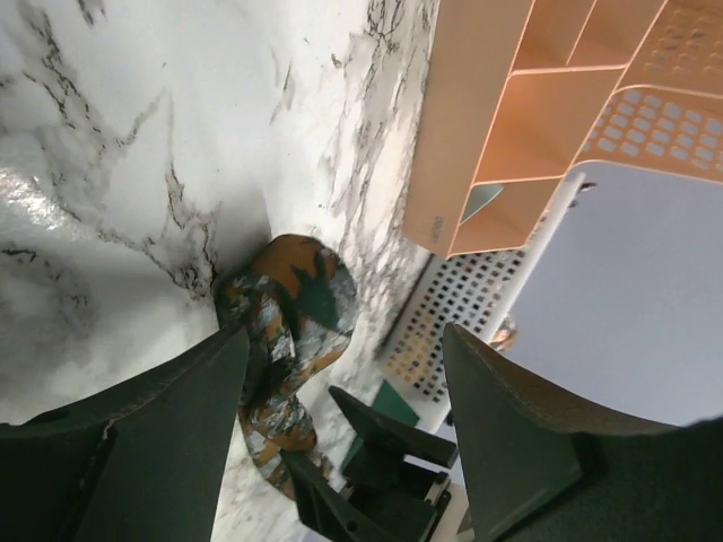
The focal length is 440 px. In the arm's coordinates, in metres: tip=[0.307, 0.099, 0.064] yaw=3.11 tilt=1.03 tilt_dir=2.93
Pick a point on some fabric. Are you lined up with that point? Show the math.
Fabric: pixel (292, 299)
Going straight down, the gripper lands at: (257, 281)
Error right in the picture ≈ 0.004 m
Error up in the picture ≈ -0.007 m
Picture right, in the arm's axes = (cos(yaw), sin(yaw)) = (cos(3.11), sin(3.11)) = (-1.000, 0.032)
Picture up, in the arm's axes = (-sin(yaw), cos(yaw)) = (-0.032, -1.000)
Move = error right × picture right + error up × picture up = 0.004 × (-1.000, 0.032) + (-0.007) × (-0.032, -1.000) = (-0.004, 0.007) m
New position = tip + move = (0.307, 0.099) + (-0.004, 0.007) = (0.303, 0.106) m
Distance to move = √((-0.004)² + 0.007²) = 0.008 m
Lined up (within 0.02 m)? 0.008 < 0.02, so yes
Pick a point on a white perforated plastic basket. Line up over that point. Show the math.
White perforated plastic basket: pixel (470, 290)
Going straight down, the gripper lands at: (257, 281)
Error right in the picture ≈ 0.220 m
Error up in the picture ≈ -0.295 m
Picture right, in the arm's axes = (cos(yaw), sin(yaw)) = (cos(3.11), sin(3.11)) = (-1.000, 0.032)
Picture up, in the arm's axes = (-sin(yaw), cos(yaw)) = (-0.032, -1.000)
Move = error right × picture right + error up × picture up = 0.220 × (-1.000, 0.032) + (-0.295) × (-0.032, -1.000) = (-0.211, 0.302) m
New position = tip + move = (0.307, 0.099) + (-0.211, 0.302) = (0.096, 0.401) m
Distance to move = √((-0.211)² + 0.302²) = 0.368 m
Lined up already (within 0.02 m)? 0.368 ≥ 0.02, so no
